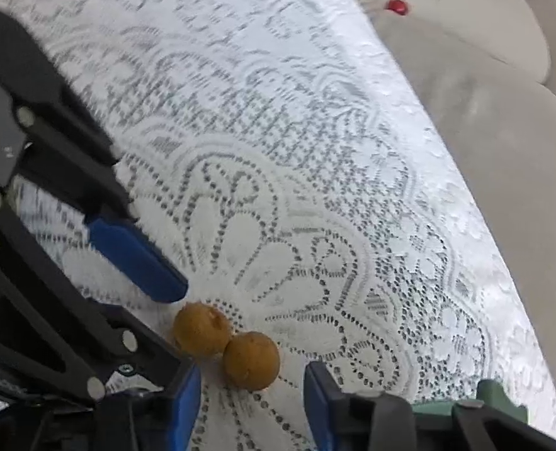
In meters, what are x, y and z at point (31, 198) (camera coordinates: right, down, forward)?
(-0.120, -0.015, 0.208)

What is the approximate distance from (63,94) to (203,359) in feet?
0.417

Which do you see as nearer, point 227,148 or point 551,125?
point 227,148

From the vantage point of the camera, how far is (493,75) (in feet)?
2.133

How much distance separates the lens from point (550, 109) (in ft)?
2.414

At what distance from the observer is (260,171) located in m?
0.293

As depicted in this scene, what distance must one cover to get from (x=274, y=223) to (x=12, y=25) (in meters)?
0.179

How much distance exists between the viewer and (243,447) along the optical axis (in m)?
0.193

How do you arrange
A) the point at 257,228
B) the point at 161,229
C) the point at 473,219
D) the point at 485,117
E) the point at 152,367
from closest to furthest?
the point at 152,367 < the point at 161,229 < the point at 257,228 < the point at 473,219 < the point at 485,117

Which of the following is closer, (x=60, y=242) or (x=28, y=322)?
(x=28, y=322)

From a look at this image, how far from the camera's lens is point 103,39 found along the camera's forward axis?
29.2 cm

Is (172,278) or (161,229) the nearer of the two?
(172,278)

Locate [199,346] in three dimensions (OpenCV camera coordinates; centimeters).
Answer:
(-3.3, 5.1, 19.3)

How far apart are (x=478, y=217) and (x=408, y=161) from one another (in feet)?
0.277

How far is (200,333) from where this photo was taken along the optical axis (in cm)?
19.3

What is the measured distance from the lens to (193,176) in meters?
0.263

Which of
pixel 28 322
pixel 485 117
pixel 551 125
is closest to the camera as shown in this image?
pixel 28 322

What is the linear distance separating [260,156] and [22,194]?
149 millimetres

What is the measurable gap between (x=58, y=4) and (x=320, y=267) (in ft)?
0.865

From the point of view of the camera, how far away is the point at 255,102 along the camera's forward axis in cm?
32.9

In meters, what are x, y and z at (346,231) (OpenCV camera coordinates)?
(0.043, 0.004, 0.300)

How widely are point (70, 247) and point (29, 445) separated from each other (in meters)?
0.152

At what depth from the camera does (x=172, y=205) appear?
24.7 cm
